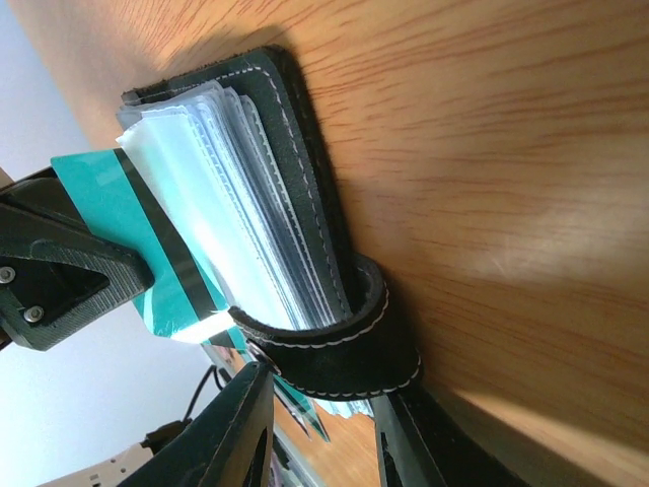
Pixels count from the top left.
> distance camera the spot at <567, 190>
3.9 cm
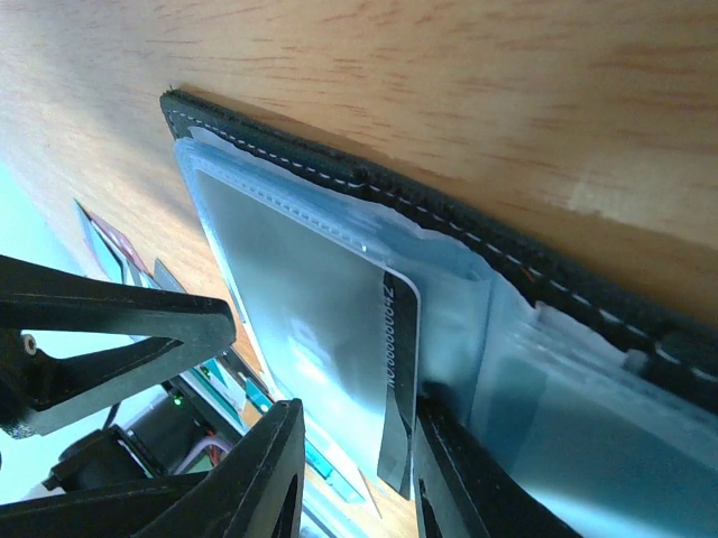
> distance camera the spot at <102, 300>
10.8 cm
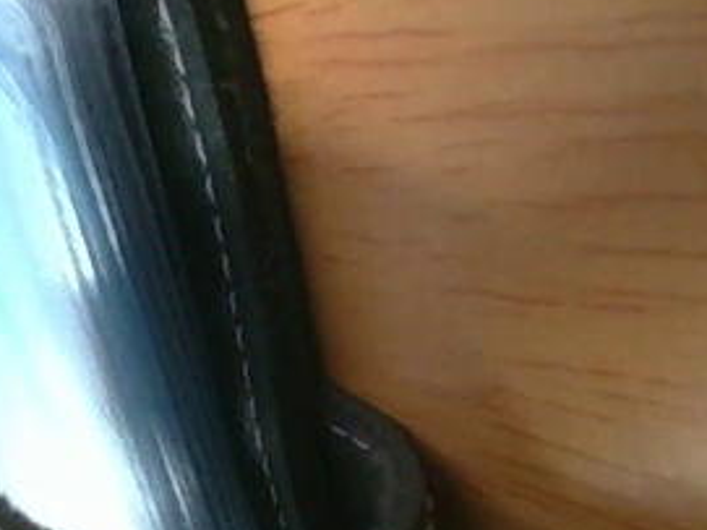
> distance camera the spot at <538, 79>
4.8 cm
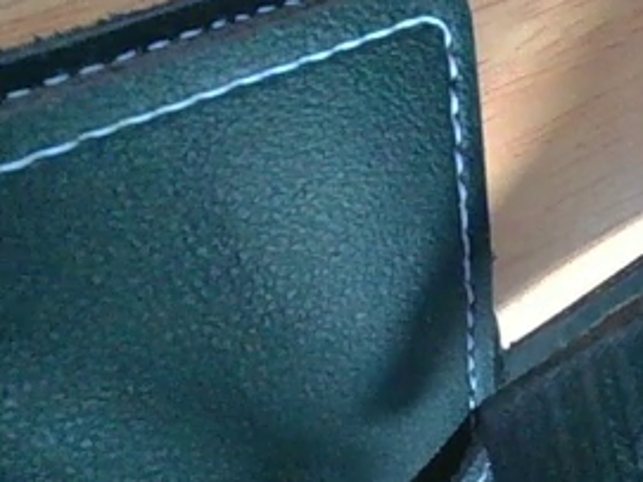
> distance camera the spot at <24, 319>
7.2 cm
